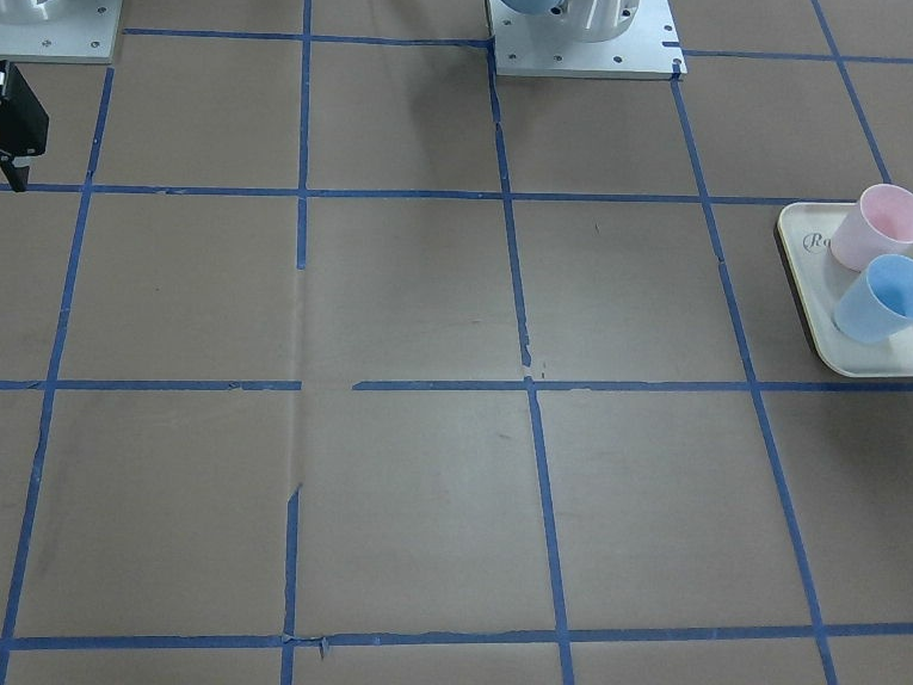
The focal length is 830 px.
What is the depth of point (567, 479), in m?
0.81
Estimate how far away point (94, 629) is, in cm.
73.2
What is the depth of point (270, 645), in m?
0.73
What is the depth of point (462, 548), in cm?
77.9
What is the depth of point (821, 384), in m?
0.88
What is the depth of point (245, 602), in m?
0.75
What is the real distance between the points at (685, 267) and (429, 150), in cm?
32.6
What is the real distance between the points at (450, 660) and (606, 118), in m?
0.66
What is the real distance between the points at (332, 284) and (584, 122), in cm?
39.3
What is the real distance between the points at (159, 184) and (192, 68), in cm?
17.7
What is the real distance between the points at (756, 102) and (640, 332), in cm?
39.4
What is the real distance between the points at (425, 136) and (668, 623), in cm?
58.9
